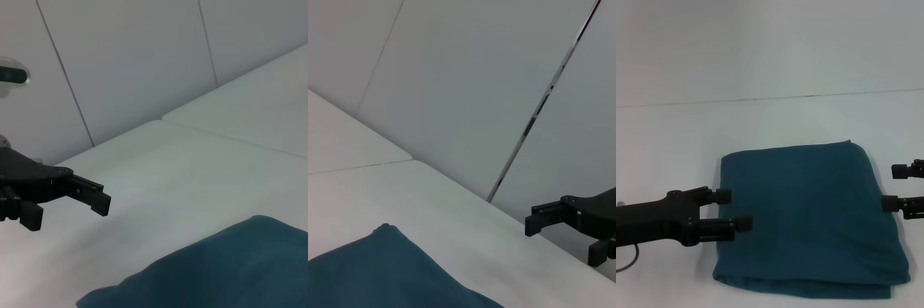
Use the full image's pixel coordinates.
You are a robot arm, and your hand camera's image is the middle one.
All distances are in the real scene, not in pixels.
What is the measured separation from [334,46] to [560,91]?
543 millimetres

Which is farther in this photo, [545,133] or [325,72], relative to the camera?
[325,72]

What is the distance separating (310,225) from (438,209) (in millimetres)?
254

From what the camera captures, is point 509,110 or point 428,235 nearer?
point 428,235

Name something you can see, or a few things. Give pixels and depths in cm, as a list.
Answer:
- shirt (380,270): 42.0 cm

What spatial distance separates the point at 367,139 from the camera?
83.9cm

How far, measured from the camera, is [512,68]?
806 millimetres

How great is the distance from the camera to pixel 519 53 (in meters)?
0.797

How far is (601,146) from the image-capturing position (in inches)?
30.22

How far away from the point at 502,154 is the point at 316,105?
1.412 feet

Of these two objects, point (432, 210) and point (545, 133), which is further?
point (545, 133)

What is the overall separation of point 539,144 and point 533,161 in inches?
1.47

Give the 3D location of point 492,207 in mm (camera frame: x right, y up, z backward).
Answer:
(64, -112, -813)

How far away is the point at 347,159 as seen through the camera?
687mm

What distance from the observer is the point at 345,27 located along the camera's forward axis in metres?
0.927

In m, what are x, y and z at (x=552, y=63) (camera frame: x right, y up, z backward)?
(0.179, 0.179, -0.780)

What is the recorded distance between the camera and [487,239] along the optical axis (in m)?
0.651

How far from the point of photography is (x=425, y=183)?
76.0cm
